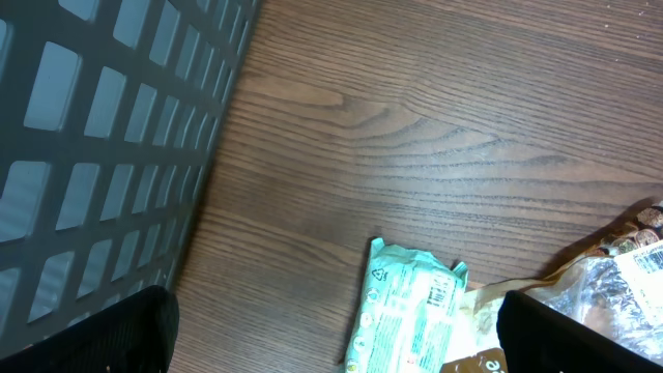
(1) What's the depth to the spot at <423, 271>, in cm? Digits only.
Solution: 25.8
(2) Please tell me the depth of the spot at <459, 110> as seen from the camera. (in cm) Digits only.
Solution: 27.5
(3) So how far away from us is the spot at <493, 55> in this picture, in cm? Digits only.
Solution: 27.2
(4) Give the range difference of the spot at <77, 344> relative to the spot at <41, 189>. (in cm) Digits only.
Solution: -6.1
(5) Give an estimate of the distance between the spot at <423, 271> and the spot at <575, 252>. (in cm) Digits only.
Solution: 12.9
